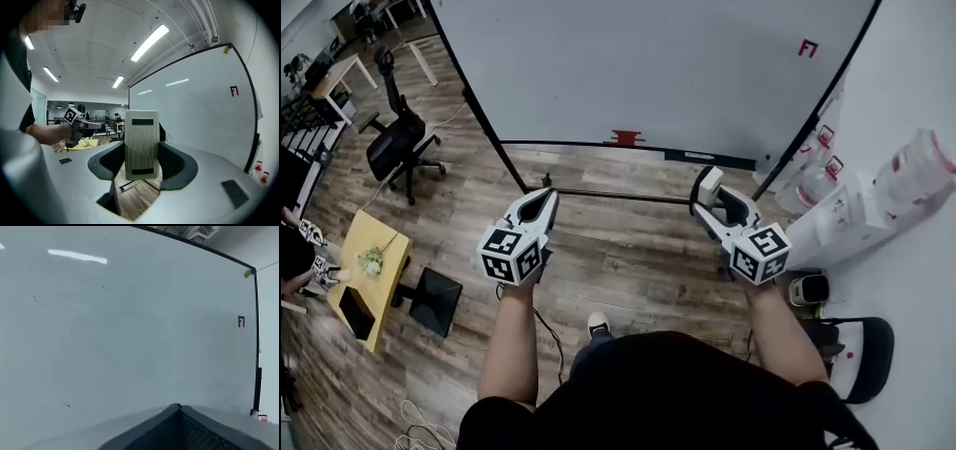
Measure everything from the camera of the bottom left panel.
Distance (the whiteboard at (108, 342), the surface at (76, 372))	13.7 cm
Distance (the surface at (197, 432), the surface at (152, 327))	48.2 cm
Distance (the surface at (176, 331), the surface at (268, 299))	143.0 cm
